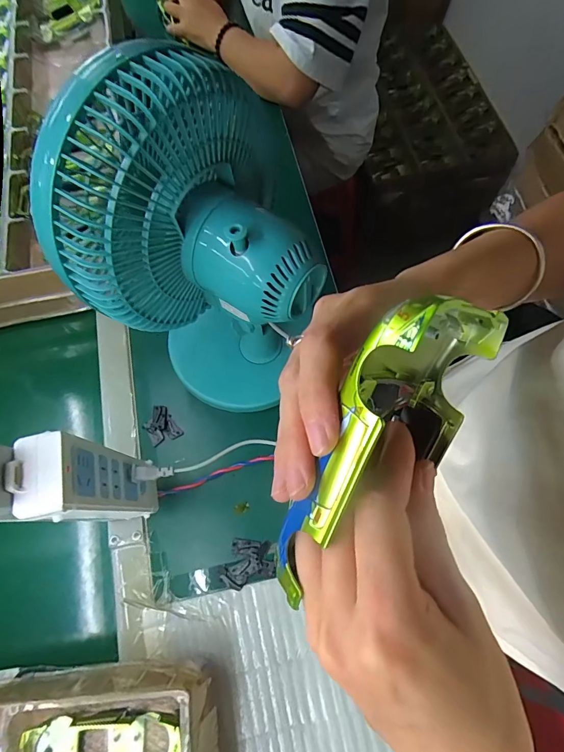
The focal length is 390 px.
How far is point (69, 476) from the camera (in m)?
0.317
